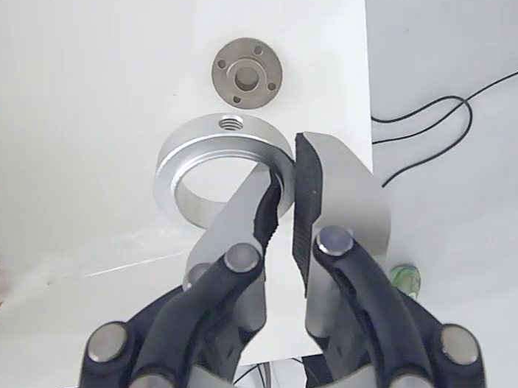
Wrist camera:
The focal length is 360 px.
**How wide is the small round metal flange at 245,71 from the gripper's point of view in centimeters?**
Around 5.5 cm across.

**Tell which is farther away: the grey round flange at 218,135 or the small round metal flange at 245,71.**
I think the small round metal flange.

